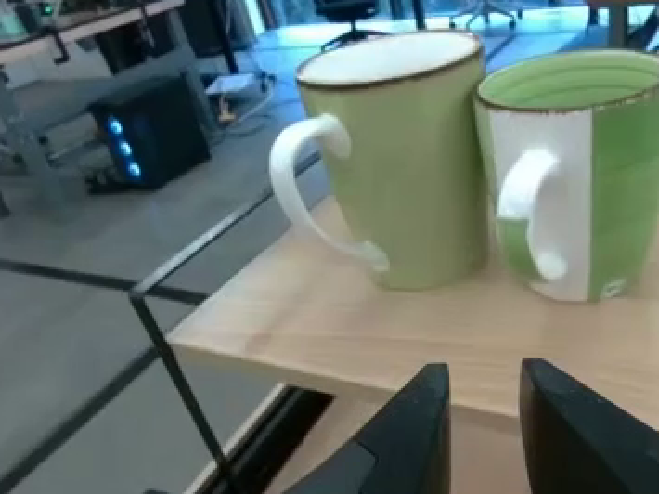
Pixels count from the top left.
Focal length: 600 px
Along the viewing direction, how far away is the surface at (x=470, y=402)?

0.25 m

Tell me the distance between the surface at (x=166, y=461) and the surface at (x=93, y=351).

0.71 m

If you stretched a string from the surface at (x=555, y=129) straight to the surface at (x=342, y=493), how long would it be?

0.20 m

Camera-to-surface at (x=342, y=493) range?

0.06 m

Give me the range from the camera to the surface at (x=555, y=129).

0.23 m

